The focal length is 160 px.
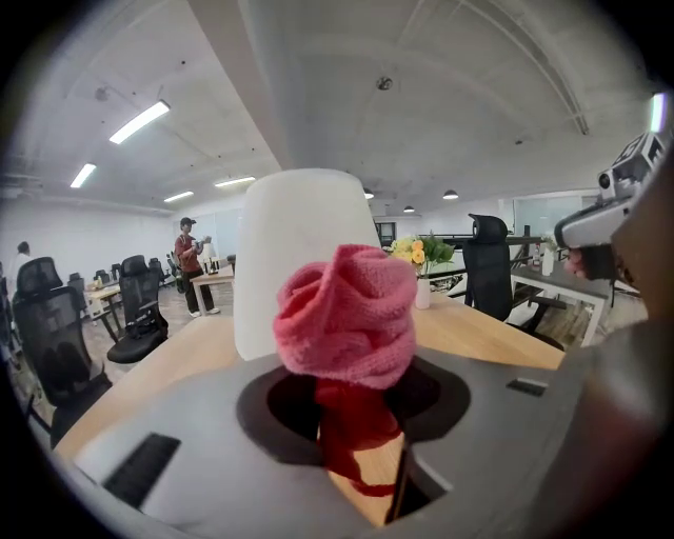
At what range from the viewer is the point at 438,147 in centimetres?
313.9

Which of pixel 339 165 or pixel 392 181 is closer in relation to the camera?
pixel 339 165

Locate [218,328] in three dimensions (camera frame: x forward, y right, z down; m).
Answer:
(0.483, -0.492, 0.247)

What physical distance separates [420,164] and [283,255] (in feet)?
17.572

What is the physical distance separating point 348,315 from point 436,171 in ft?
19.352

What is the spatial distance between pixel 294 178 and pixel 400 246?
0.493 meters

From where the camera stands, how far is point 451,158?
136.61 inches

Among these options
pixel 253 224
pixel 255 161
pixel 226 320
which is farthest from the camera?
pixel 255 161

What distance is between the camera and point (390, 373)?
6.3 centimetres

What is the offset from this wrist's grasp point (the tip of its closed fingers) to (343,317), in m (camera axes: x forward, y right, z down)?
(-0.045, -0.010, -0.031)

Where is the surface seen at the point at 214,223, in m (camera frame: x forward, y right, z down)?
(3.949, -4.089, -1.251)

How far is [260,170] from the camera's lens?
4126mm

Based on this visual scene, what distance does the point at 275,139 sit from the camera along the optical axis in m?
1.309

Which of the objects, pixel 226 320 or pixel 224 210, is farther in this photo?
pixel 224 210

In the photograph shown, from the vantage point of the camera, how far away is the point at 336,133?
2841mm

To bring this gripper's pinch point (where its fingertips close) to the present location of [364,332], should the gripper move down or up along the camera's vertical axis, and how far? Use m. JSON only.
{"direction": "up", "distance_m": 0.024}

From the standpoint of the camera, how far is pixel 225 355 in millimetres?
354

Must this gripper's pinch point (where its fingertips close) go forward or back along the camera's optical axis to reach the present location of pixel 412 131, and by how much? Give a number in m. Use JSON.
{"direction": "forward", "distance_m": 2.569}

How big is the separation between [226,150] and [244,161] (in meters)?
0.703

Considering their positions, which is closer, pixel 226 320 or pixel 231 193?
pixel 226 320

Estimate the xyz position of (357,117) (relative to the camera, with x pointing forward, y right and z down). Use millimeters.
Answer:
(2382, 183, -2812)

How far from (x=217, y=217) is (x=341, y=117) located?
173.41 inches

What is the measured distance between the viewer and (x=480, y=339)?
35.1 centimetres

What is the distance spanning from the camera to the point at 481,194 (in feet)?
13.527

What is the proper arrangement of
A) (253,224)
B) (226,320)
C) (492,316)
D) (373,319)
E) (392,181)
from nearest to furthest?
1. (373,319)
2. (253,224)
3. (226,320)
4. (492,316)
5. (392,181)

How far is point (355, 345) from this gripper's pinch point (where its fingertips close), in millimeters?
51

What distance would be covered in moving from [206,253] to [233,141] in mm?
3094
